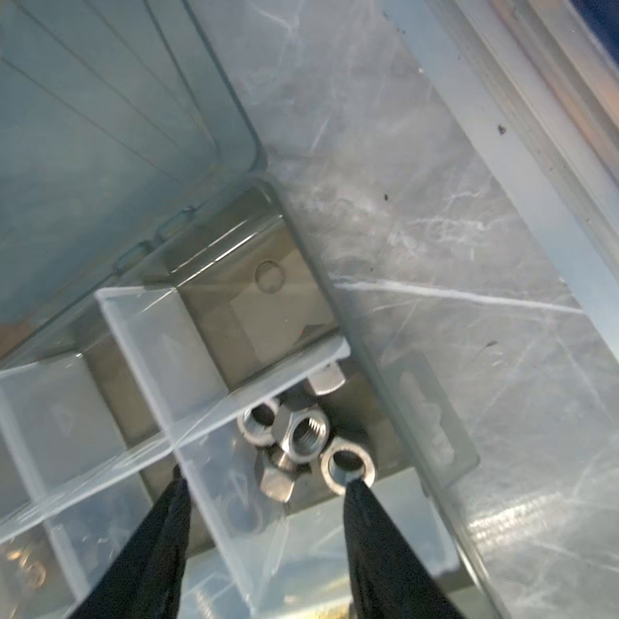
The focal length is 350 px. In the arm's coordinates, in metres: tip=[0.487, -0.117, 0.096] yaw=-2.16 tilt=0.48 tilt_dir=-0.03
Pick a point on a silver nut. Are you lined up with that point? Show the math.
Silver nut: pixel (299, 430)
Spot straight below the gripper: (308, 414)
Gap right in the image ≈ -0.004 m
Gap up in the image ≈ -0.009 m
Image right, in the arm's axes = (cos(yaw), sin(yaw)) = (cos(-2.16), sin(-2.16)) = (-0.556, -0.831)
Image up, in the arm's axes = (-sin(yaw), cos(yaw)) = (0.831, -0.556)
Move = gap right * image right + gap up * image up = -0.004 * (-0.556, -0.831) + (-0.009) * (0.831, -0.556) = (-0.005, 0.008) m
New position = tip + move = (0.487, -0.117) + (-0.005, 0.008) = (0.482, -0.109) m
Length of the move = sqrt((-0.005)^2 + 0.008^2) = 0.009 m
Lined up (within 0.02 m)? 0.009 < 0.02, so yes
